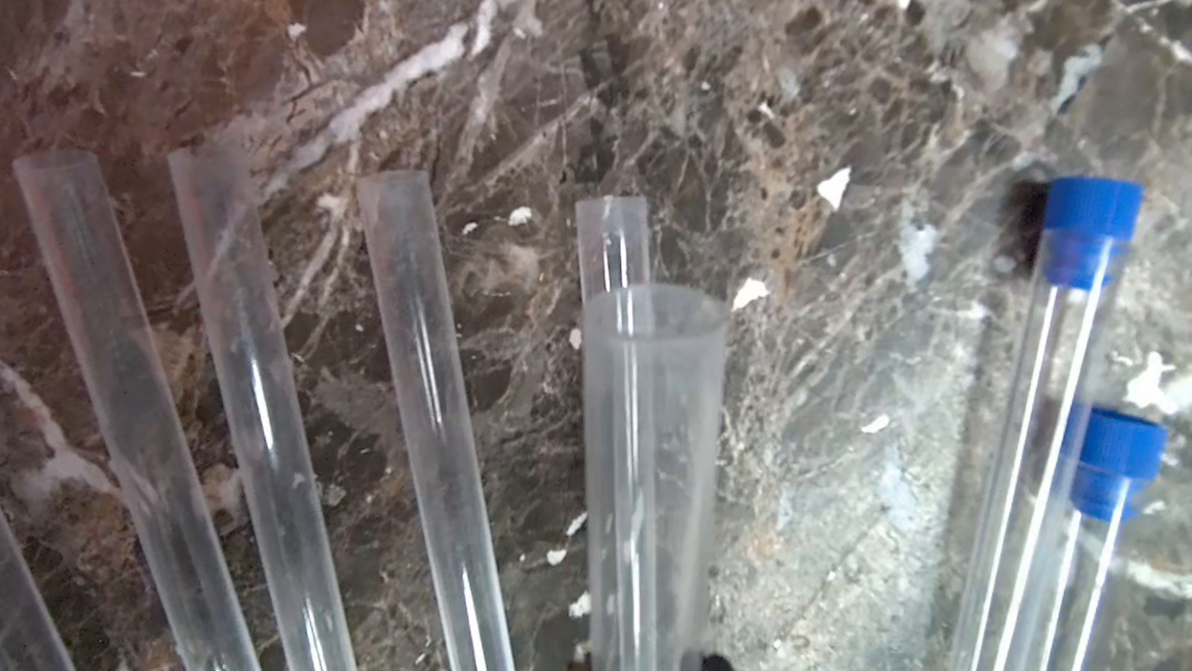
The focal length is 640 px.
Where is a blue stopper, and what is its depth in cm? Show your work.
Location: (1121, 446)
Edges: (1104, 519), (1130, 416)
Size in the image = sqrt((1130 - 1104)^2 + (519 - 416)^2) = 106 px
Actual size: about 2.1 cm
Depth = focal length * actual size / size in the image = 640 * 2.1 / 106 = 12.7 cm
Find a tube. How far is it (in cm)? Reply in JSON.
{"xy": [63, 183], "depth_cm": 15.6}
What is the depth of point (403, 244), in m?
0.15
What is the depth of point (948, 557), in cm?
14.8
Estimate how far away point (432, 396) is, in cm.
15.4
